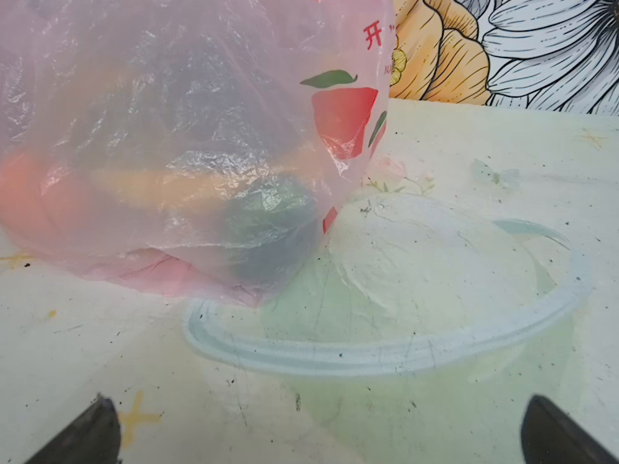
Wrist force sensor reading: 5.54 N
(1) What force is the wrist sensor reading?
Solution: The wrist force sensor reads 5.54 N.
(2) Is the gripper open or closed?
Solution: The gripper is open.
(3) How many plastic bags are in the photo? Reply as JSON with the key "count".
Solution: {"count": 1}
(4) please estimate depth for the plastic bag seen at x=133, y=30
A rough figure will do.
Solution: ~23 centimeters
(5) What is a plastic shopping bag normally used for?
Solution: Carrying groceries or other goods
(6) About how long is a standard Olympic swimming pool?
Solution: A standard Olympic swimming pool is 50 metres long.
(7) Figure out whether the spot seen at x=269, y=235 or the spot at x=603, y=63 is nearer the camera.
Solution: the spot seen at x=269, y=235
